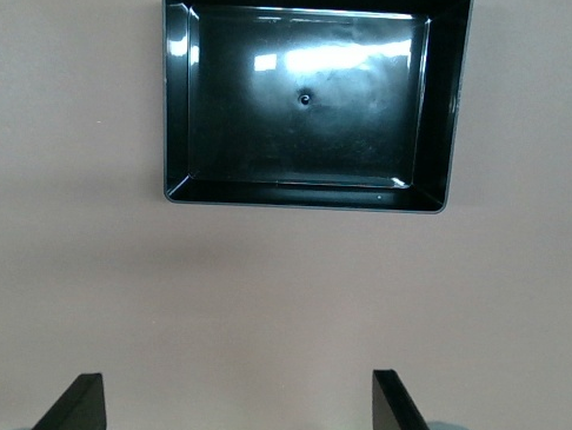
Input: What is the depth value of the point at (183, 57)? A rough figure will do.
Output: 54 cm
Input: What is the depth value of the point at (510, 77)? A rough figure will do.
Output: 58 cm
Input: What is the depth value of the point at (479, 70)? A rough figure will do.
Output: 58 cm
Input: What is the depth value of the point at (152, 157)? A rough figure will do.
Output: 60 cm
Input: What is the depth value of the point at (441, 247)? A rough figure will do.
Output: 64 cm
